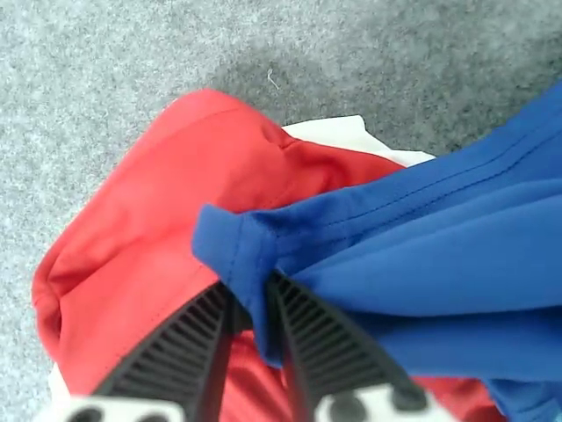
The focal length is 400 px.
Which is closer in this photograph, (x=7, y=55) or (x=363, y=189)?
(x=363, y=189)

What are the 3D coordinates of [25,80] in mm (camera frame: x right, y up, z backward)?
(-155, 80, -241)

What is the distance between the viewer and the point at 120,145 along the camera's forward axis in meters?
0.231

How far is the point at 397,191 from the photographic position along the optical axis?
6.01 inches

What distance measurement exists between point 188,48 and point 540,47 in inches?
6.79

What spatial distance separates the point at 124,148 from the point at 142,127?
0.055 feet

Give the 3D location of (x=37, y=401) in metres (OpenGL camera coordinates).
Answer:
(-0.162, -0.126, -0.263)

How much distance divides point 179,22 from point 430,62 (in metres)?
0.132

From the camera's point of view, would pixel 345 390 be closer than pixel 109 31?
Yes

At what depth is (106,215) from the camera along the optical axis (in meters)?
0.165

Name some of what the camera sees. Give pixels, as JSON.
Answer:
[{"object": "blue shirt", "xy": [421, 255]}]

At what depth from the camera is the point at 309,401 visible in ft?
0.258

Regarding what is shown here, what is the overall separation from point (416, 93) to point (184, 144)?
11.5 centimetres

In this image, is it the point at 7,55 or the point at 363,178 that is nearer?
the point at 363,178

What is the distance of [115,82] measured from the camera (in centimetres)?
22.8

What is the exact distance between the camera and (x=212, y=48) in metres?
0.213

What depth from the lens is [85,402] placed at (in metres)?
0.073

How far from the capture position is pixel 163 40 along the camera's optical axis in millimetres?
218
